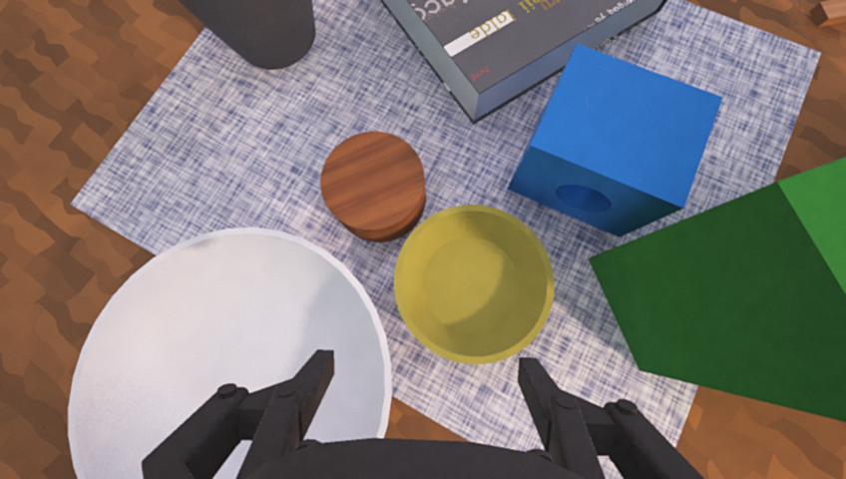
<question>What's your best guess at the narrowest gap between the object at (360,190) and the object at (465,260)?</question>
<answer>Approximately 0.6 centimetres.</answer>
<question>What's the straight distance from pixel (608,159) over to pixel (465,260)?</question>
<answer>Approximately 8.8 centimetres.</answer>
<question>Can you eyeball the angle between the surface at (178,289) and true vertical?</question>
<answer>Approximately 39°.</answer>
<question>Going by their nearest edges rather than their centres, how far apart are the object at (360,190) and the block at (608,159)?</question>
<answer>Approximately 4.9 centimetres.</answer>
